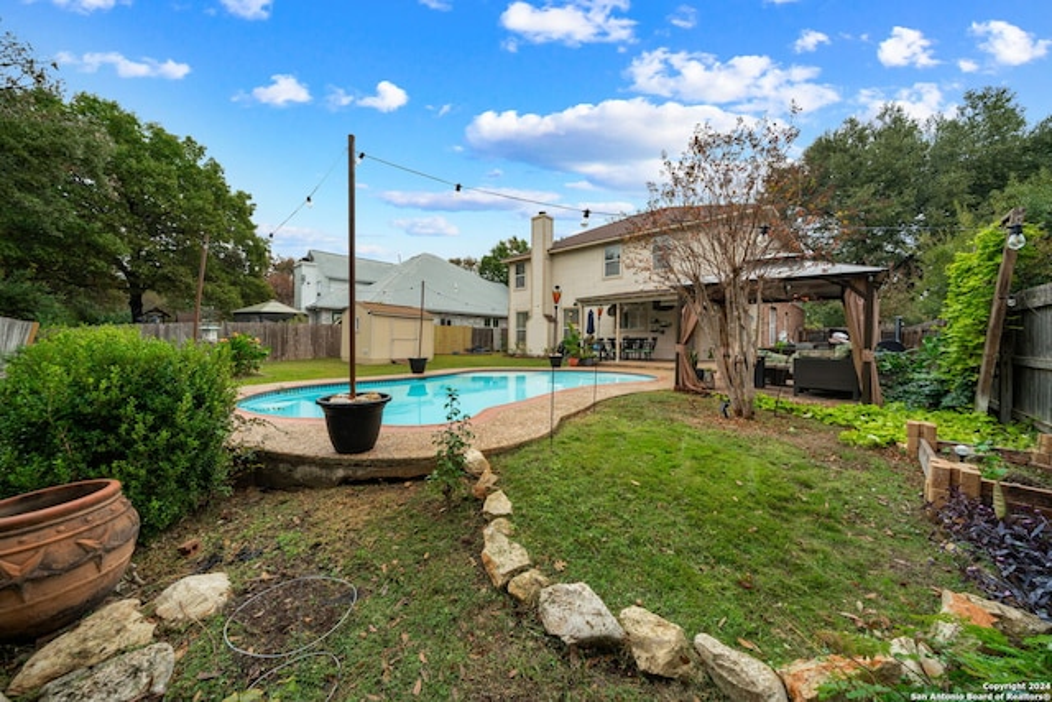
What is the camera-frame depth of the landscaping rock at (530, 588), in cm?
224.4
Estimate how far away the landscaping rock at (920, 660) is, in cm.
161.2
